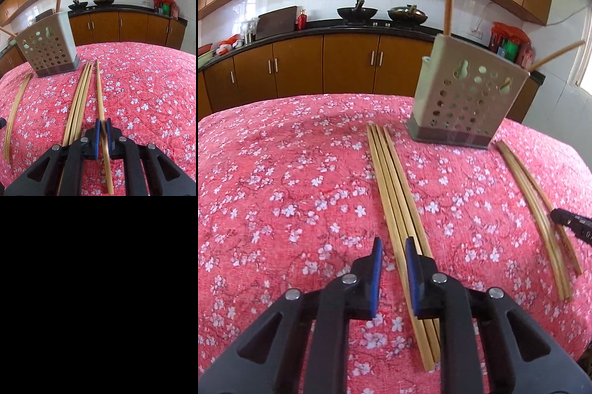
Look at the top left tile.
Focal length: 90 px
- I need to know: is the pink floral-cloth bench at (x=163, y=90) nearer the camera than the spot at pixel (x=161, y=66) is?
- Yes
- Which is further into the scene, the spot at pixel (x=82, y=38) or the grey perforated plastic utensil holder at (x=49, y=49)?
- The spot at pixel (x=82, y=38)
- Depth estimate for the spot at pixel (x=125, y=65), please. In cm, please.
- Around 19.9 centimeters
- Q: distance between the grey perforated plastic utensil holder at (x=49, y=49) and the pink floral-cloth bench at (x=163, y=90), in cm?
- Around 25.0 centimeters
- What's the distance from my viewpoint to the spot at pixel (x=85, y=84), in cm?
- Around 17.2 centimeters
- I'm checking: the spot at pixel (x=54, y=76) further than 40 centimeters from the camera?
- No
